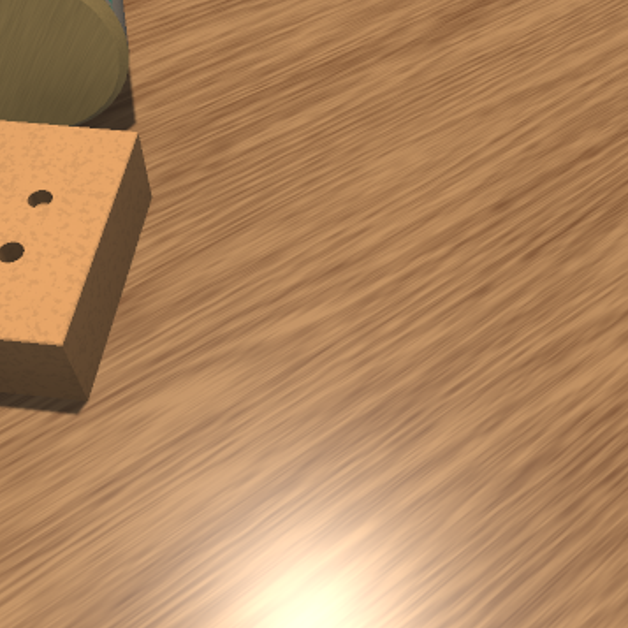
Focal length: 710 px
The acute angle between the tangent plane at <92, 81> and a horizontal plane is 90°.
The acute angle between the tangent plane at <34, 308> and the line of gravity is 90°.
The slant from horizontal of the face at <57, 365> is 90°.
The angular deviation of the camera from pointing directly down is 35°.
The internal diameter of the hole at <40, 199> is 0.8 cm.
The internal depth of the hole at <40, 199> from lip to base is 0.6 cm.
